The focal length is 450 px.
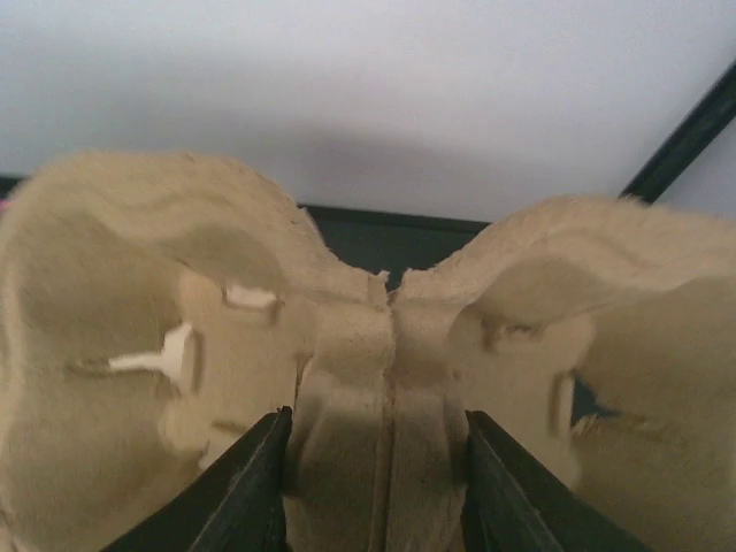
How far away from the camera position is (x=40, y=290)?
0.11 meters

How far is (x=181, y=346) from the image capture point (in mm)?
135

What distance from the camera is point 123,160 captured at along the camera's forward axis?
0.09 m

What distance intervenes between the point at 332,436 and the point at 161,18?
1.578ft

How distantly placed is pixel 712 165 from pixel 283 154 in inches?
19.71

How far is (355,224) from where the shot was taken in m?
0.61

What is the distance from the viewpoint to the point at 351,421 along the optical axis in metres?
0.08

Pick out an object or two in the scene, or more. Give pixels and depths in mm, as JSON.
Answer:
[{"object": "pulp tray", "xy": [138, 276], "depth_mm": 124}]

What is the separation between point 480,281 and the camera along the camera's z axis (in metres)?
0.08

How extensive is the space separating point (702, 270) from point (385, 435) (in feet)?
0.25

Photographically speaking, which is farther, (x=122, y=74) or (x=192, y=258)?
(x=122, y=74)

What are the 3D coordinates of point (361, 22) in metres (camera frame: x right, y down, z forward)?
(-0.002, -0.243, 0.426)

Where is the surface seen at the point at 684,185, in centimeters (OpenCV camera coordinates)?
(39.3, -11.2, 54.4)

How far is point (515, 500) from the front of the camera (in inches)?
2.54

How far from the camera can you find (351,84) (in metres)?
0.48

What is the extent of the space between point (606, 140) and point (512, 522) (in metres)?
0.58

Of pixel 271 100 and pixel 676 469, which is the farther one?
pixel 271 100

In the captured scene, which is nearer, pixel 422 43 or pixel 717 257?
pixel 717 257
